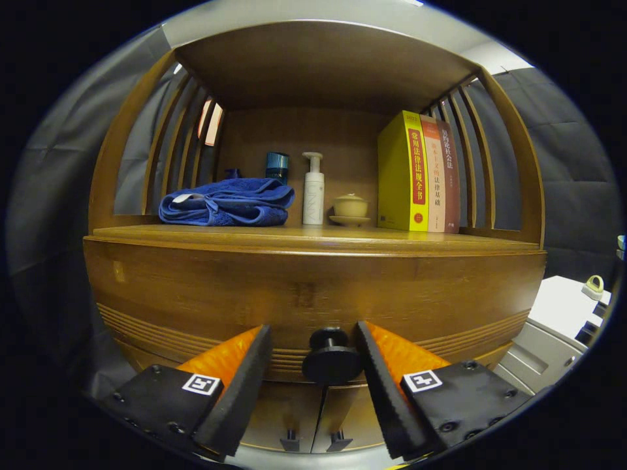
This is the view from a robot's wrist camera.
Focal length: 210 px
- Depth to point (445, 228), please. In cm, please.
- roughly 36.0 cm
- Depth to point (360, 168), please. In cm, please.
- roughly 51.3 cm
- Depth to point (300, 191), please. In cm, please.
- roughly 52.6 cm
